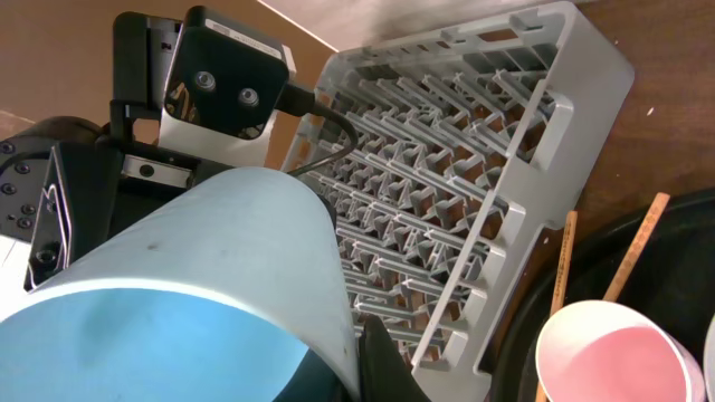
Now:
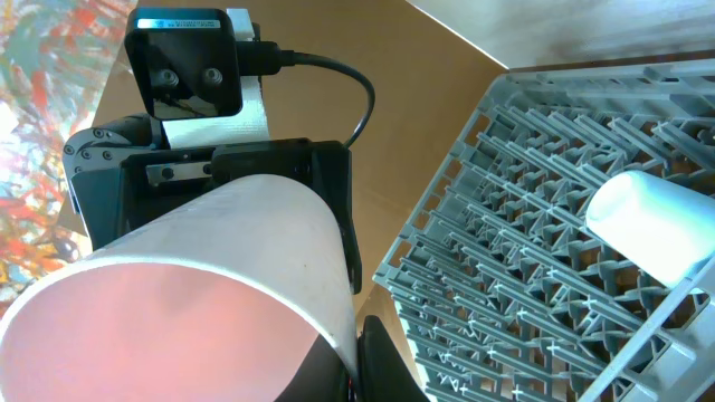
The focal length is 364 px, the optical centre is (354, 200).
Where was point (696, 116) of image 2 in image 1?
[482, 73]
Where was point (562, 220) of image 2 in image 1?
[402, 176]
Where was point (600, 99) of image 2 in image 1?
[415, 67]
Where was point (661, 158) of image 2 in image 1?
[466, 109]
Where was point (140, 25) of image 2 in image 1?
moved
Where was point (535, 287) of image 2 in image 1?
[390, 241]
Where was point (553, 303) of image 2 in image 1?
[405, 250]
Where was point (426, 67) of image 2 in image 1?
hidden
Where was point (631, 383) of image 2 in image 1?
[468, 290]
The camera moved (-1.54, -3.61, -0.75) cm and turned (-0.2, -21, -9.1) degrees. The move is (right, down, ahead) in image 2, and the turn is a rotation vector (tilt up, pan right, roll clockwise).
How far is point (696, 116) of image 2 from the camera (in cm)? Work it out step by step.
In image 1: (482, 73)
Lens distortion: small
Corrected for the turn = (482, 73) rotated by (0.2, 21, 9.1) degrees = (690, 79)
Shift in y = 79 - 116 = -37 px
Pixels from centre = 79 - 200 = -121 px
Depth = (focal length · move down - pixels from centre · move ahead) / shift = (364 · (-3.61) - (-121) · (-0.75)) / (-37) = (-1314.04 - 90.75) / (-37) = -1404.79 / (-37) = 38.0 cm
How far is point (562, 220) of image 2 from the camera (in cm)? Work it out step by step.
In image 1: (402, 176)
Lens distortion: small
Corrected for the turn = (402, 176) rotated by (0.2, 21, 9.1) degrees = (555, 192)
Shift in y = 192 - 220 = -28 px
Pixels from centre = 192 - 200 = -8 px
Depth = (focal length · move down - pixels from centre · move ahead) / shift = (364 · (-3.61) - (-8) · (-0.75)) / (-28) = (-1314.04 - 6) / (-28) = -1320.04 / (-28) = 47.1 cm
